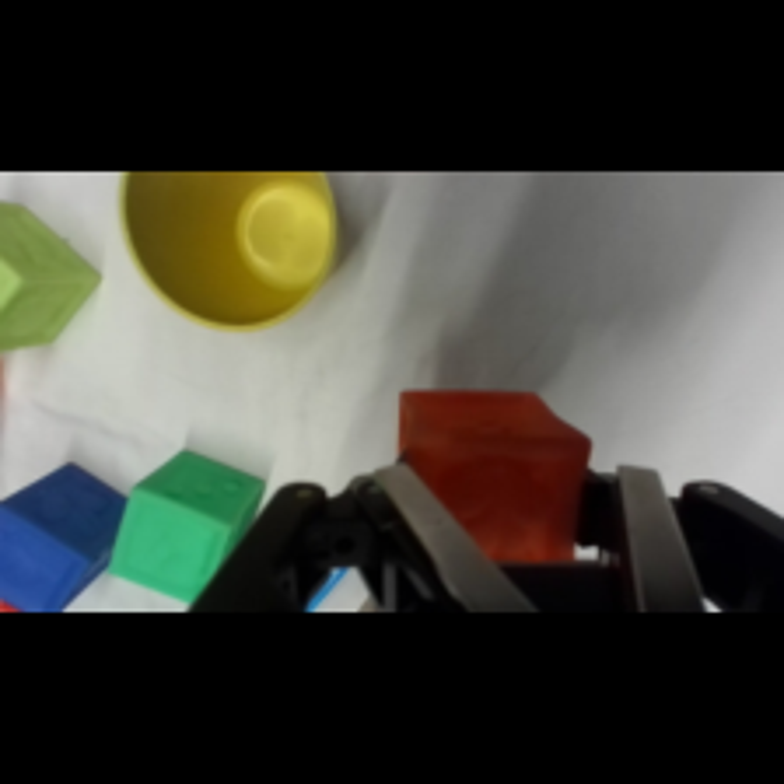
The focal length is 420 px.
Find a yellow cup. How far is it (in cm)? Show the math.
Position in the image: (232, 243)
Edges: (131, 248), (334, 248)
Size in the image = 334 - 131 = 203 px
Real size: about 9.7 cm
Distance = focal length * real size / size in the image = 420 * 9.7 / 203 = 20.1 cm
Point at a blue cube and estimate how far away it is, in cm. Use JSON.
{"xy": [57, 533], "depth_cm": 22.9}
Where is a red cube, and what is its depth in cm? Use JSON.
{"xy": [491, 470], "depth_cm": 12.5}
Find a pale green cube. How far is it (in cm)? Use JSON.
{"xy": [36, 278], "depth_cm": 19.8}
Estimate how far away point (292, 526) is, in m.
0.096
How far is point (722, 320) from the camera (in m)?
0.227
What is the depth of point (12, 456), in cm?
27.0
